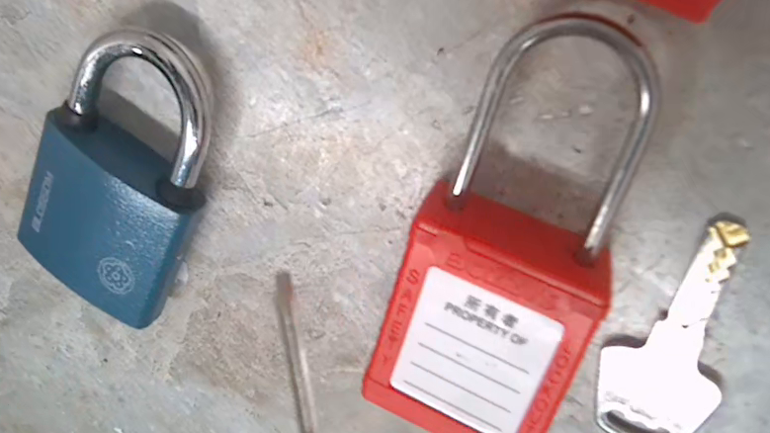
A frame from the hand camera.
Input: Sweeping upward from the bottom border of the picture, would the polished shackle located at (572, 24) be reached after the silver key located at (657, 398)?
a. no
b. yes
Output: b.
Input: If the robot shifts sideways to the camera's right, does it go toward or away from the silver key located at (657, 398)?
a. toward
b. away from
Output: a.
Input: Which vertical line of a 3x3 composition grid lies farther from the polished shackle: left or right?
a. right
b. left
Output: b.
